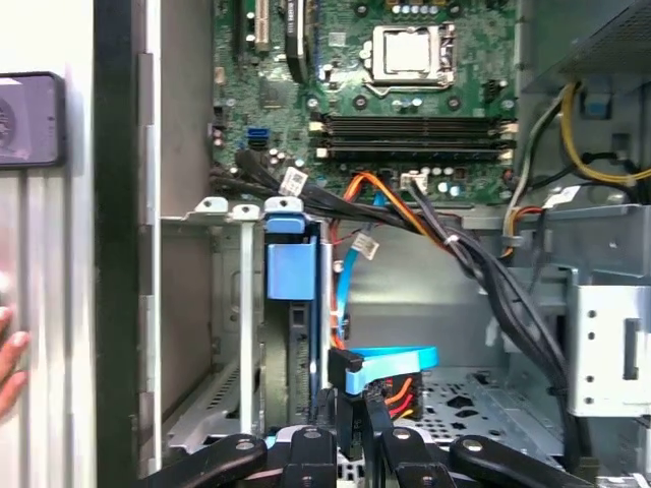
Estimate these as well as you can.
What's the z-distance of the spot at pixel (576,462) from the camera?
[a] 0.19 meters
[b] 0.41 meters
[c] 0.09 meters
a
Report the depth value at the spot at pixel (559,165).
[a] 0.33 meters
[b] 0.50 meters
a
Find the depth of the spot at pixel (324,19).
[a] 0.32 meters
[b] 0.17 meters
a
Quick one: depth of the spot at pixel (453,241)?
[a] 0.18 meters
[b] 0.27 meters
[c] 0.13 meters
b
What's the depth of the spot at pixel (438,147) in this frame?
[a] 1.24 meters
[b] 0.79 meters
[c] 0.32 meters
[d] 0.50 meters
c
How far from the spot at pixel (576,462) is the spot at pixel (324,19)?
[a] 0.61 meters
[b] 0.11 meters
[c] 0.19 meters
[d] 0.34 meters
d
